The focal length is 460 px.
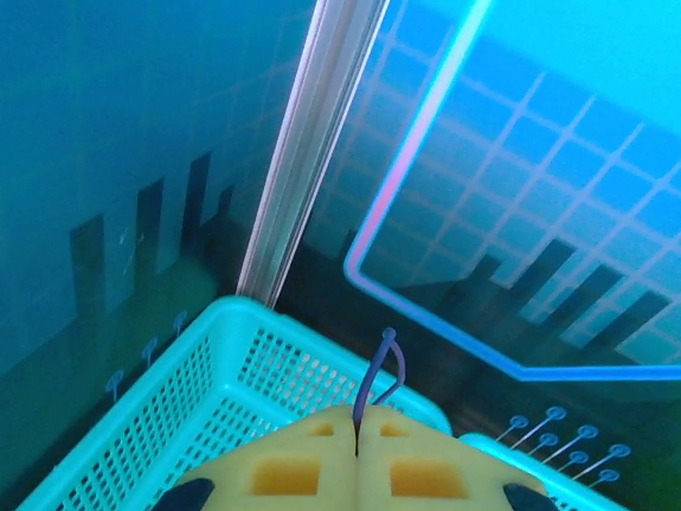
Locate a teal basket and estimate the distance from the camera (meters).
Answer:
(139,454), 0.391 meters

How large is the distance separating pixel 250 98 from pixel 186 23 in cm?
9.1

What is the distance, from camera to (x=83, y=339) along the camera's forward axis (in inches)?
10.85

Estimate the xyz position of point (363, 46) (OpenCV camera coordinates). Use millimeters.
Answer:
(17, -153, 338)

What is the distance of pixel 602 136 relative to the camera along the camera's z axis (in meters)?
0.319

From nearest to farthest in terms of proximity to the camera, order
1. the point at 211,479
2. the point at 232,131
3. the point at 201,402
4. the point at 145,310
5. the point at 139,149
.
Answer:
the point at 211,479, the point at 139,149, the point at 232,131, the point at 145,310, the point at 201,402

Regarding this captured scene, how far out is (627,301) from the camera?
37.5 centimetres

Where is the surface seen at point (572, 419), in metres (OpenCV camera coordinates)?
(0.240, 0.169, 0.464)

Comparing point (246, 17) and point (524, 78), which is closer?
point (246, 17)

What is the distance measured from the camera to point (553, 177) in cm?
34.6

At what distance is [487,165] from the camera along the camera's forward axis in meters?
0.361

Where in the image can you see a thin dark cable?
[381,370]

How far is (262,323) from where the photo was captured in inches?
18.21

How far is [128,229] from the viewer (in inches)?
10.06

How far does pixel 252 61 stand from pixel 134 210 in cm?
11.2

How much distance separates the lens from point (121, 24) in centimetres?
17.6

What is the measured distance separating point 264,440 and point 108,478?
358mm

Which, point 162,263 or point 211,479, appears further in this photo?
point 162,263
